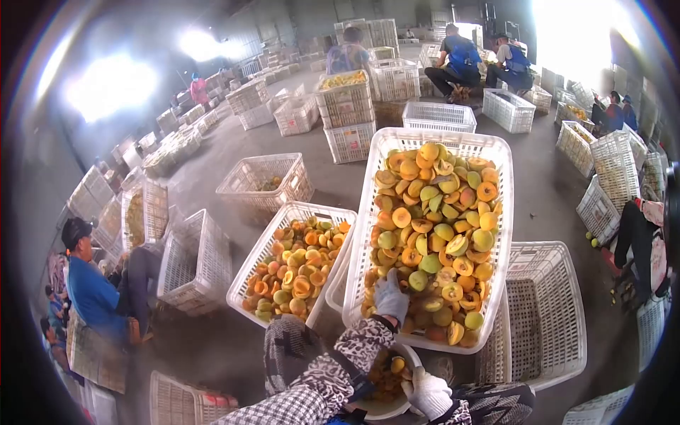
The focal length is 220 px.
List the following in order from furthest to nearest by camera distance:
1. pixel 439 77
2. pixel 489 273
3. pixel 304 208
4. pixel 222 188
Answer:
pixel 439 77
pixel 222 188
pixel 304 208
pixel 489 273

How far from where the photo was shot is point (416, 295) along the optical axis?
51.0 centimetres

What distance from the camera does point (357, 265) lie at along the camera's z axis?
51.5 cm

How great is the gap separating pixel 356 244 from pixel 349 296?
0.412ft

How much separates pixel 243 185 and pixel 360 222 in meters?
1.187

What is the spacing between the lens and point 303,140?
1.952 meters

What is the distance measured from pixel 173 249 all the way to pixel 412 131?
55.14 inches

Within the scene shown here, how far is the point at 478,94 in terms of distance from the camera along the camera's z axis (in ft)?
5.463

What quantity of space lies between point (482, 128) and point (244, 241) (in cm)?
233.0

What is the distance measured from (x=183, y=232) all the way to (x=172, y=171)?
83.35 inches

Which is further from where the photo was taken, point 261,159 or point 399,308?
point 261,159

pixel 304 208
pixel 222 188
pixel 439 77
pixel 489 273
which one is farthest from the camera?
pixel 439 77

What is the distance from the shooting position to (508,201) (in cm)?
39.6

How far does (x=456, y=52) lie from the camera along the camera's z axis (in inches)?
59.86

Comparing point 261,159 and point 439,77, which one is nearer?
point 261,159

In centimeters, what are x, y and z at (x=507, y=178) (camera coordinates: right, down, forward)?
(36.7, -9.3, 40.4)

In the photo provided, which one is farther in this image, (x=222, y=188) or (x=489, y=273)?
(x=222, y=188)

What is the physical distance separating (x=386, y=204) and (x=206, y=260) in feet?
2.963

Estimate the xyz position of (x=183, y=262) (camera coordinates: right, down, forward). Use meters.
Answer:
(-1.033, 0.274, 1.033)

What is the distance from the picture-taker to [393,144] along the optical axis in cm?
58.5

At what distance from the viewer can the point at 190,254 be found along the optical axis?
44.84 inches

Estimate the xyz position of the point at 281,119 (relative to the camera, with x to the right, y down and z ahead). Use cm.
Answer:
(-68.7, -99.1, 194.1)

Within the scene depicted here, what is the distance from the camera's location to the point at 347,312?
49.9 cm
